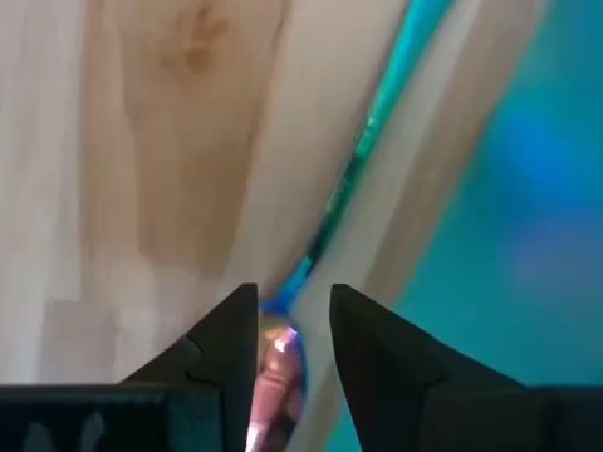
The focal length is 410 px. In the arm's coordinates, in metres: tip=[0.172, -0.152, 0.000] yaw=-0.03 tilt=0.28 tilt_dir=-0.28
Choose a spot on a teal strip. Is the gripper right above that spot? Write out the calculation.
Teal strip: at (280, 345)
Where the gripper would land: (283, 281)
Error right in the image ≈ 0.000 m
Error up in the image ≈ -0.024 m
Image right, in the arm's axes = (cos(yaw), sin(yaw)) = (cos(-0.03), sin(-0.03)) = (1.000, -0.030)
Image up, in the arm's axes = (-sin(yaw), cos(yaw)) = (0.030, 1.000)
Move = error right × image right + error up × image up = 0.000 × (1.000, -0.030) + (-0.024) × (0.030, 1.000) = (-0.001, -0.024) m
Target = tip + move = (0.172, -0.152) + (-0.001, -0.024) = (0.171, -0.176) m
Distance to move = √((-0.001)² + (-0.024)²) = 0.024 m
Lined up (within 0.02 m)? 0.024 ≥ 0.02, so no
